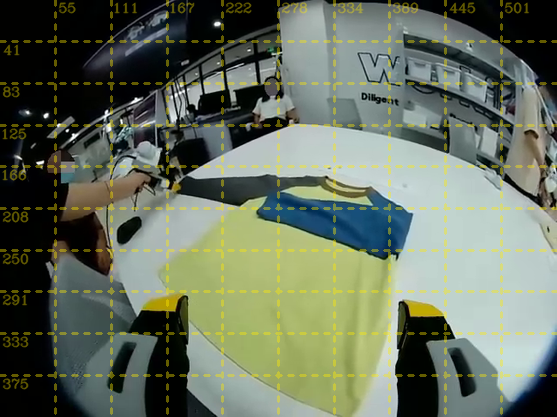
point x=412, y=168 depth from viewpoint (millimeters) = 514
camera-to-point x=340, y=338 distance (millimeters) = 181
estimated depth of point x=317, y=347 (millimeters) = 176
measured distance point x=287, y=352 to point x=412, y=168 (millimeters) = 641
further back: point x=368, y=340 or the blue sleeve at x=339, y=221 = blue sleeve at x=339, y=221
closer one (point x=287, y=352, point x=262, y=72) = point x=287, y=352
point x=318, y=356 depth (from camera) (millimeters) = 166
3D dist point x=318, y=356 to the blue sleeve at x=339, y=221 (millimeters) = 236
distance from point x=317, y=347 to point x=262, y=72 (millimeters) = 4092
